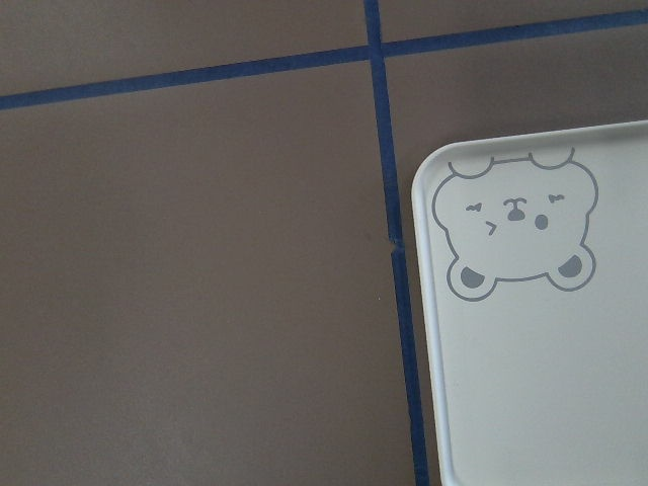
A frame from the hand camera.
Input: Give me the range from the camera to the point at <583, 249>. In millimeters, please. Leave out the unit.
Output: 326
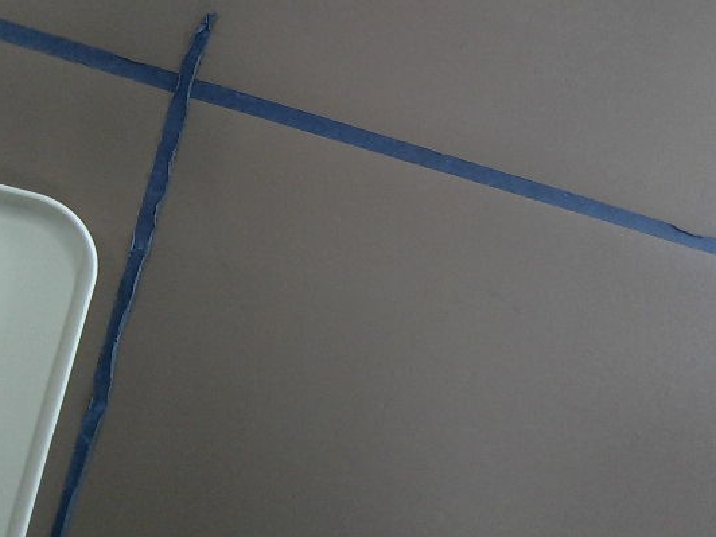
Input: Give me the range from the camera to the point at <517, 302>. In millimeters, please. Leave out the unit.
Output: 353
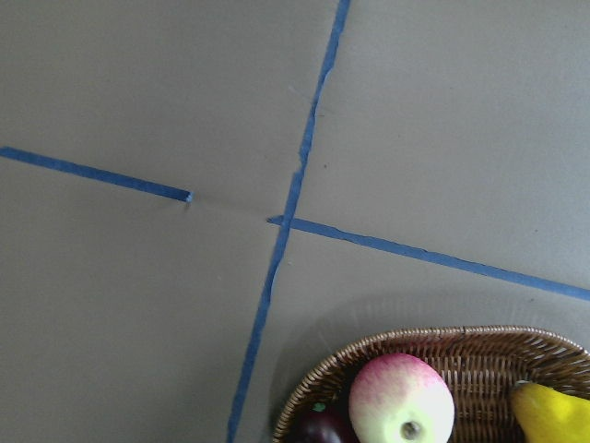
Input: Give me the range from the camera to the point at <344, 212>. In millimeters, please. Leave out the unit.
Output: 335
